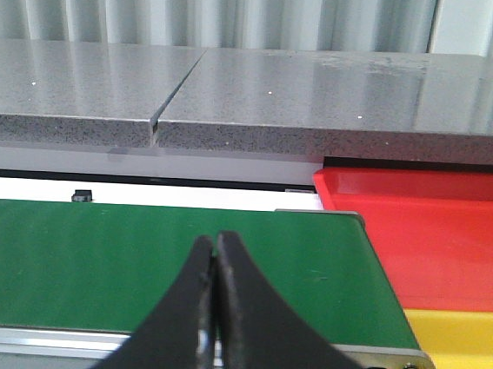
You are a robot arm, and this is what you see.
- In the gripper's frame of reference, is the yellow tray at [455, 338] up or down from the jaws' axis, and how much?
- It's 18 centimeters down.
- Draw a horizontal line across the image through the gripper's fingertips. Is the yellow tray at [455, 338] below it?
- Yes.
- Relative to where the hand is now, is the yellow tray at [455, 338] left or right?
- From what I can see, right.
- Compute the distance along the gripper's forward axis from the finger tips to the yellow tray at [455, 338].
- Estimated 16 centimeters.
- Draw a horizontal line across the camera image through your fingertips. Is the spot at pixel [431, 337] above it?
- No.
